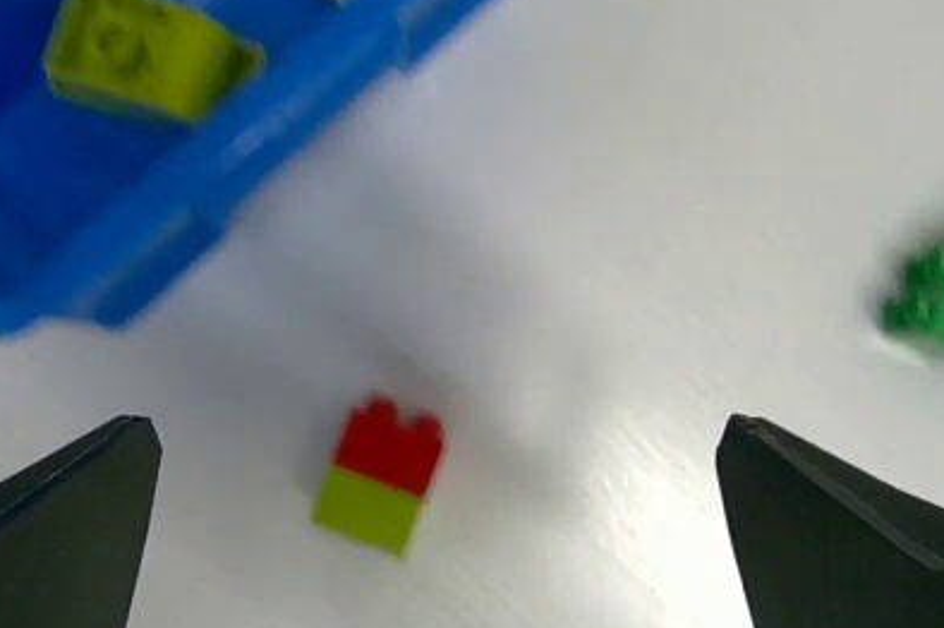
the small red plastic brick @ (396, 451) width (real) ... 2.0 cm
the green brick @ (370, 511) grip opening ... 1.9 cm
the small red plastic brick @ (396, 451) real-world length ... 2.9 cm
